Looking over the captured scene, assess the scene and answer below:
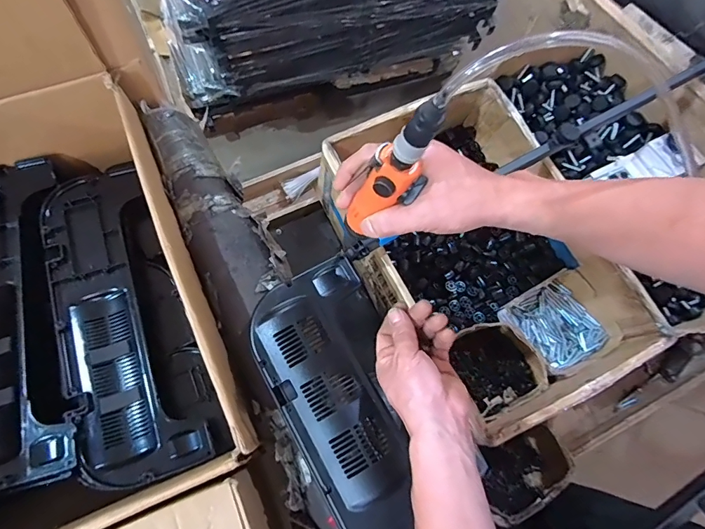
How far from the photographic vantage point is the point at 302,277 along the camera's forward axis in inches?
21.63

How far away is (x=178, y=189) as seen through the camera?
0.626 metres

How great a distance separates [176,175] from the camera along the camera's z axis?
0.626 metres

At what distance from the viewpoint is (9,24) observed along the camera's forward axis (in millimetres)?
499

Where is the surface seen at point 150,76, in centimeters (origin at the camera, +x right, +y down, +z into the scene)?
(-33.8, -31.4, 67.4)

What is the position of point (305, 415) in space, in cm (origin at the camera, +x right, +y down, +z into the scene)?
(-5.7, 18.0, 49.5)

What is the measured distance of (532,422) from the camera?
0.580m

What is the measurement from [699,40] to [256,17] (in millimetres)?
1069

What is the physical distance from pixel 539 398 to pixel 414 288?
0.854 feet

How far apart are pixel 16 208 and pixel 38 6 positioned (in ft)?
1.004

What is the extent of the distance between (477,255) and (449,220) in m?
0.448

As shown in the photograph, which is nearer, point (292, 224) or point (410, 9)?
point (292, 224)

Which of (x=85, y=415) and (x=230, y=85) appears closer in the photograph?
(x=85, y=415)

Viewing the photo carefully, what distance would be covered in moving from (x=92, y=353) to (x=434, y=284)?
571 millimetres

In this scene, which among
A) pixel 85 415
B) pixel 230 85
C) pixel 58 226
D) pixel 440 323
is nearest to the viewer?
pixel 440 323

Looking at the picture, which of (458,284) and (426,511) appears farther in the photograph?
(458,284)

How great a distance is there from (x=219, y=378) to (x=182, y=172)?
1.084 feet

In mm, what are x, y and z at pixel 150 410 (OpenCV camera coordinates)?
(-284, 205, 565)

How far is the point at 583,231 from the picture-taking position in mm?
378

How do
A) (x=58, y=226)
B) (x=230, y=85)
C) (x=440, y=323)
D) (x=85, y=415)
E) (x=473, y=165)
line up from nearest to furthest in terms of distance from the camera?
(x=473, y=165) → (x=440, y=323) → (x=85, y=415) → (x=58, y=226) → (x=230, y=85)

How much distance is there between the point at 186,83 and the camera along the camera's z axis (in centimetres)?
146.0

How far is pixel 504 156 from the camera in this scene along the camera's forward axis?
80.9 centimetres

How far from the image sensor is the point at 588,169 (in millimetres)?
871
